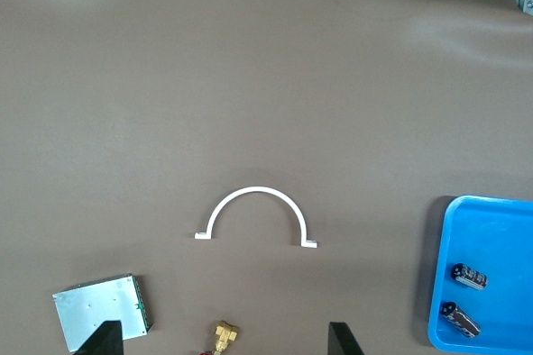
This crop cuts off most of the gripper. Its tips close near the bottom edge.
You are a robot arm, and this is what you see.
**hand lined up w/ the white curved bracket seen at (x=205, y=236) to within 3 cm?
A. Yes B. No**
B. No

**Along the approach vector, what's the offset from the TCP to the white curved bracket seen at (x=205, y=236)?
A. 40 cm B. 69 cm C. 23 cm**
A. 40 cm

